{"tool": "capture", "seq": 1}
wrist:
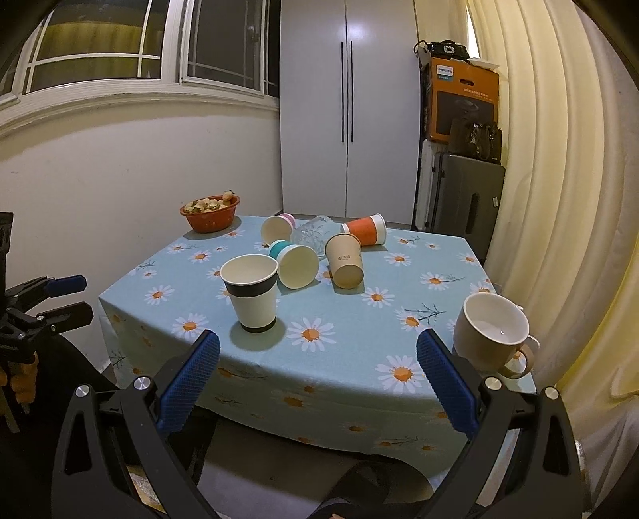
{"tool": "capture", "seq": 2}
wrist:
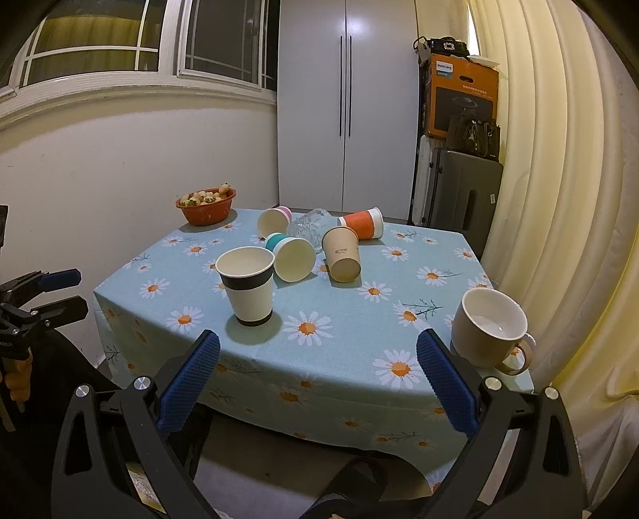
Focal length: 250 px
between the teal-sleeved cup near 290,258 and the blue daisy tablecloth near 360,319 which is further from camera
teal-sleeved cup

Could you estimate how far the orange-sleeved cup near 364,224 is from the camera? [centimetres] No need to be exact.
52

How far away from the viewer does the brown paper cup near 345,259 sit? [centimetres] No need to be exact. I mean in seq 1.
40

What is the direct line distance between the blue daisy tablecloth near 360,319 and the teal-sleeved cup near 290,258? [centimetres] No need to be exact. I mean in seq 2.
15

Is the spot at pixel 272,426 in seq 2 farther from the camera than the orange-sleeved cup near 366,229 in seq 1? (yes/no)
no

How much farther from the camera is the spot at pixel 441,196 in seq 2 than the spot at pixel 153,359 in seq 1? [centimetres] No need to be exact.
74

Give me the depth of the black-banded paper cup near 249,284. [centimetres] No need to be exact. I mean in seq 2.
28

